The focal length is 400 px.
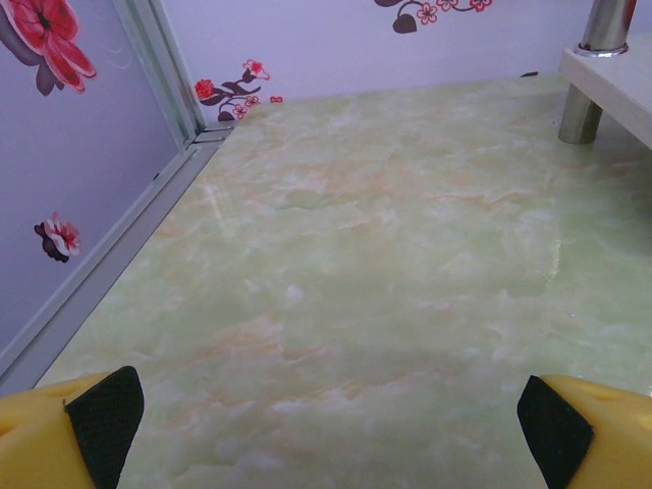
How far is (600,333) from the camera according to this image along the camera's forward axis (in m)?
0.183

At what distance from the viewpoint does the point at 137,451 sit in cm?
17.8

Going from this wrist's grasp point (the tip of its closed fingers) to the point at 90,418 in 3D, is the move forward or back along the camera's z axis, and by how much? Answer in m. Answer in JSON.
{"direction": "back", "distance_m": 0.020}

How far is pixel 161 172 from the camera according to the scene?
47.9cm

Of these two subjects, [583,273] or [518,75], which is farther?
[518,75]

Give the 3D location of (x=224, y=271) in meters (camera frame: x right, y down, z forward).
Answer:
(-0.066, 0.018, 0.262)

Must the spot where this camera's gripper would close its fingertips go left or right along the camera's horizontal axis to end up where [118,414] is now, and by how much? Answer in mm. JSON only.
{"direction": "left", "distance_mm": 45}

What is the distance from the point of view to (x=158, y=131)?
481mm

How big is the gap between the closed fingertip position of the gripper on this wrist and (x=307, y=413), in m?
0.096

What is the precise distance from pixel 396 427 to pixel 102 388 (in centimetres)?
12.4

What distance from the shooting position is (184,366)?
0.688 feet

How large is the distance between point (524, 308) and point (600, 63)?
17.5cm

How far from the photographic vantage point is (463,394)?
0.173 m

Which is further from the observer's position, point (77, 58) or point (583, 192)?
point (77, 58)

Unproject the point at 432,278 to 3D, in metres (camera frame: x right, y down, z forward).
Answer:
(0.060, 0.019, 0.226)

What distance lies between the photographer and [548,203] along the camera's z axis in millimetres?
259

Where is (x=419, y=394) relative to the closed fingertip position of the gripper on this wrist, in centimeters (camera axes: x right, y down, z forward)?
(4.0, 3.7, 8.1)

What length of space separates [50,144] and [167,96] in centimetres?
17.3

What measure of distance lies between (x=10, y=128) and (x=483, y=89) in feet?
1.411

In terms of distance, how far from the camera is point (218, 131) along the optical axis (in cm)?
49.0

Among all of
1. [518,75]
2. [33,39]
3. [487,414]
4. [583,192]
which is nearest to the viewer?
[487,414]

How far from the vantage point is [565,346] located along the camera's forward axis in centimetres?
18.1

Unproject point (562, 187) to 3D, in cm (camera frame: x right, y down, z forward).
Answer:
(16.0, -3.8, 26.8)

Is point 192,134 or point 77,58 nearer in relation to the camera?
point 77,58

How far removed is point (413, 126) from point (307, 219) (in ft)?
0.518

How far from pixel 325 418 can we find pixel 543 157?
0.250 metres

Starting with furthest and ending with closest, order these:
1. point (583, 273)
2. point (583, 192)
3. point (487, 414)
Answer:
1. point (583, 192)
2. point (583, 273)
3. point (487, 414)
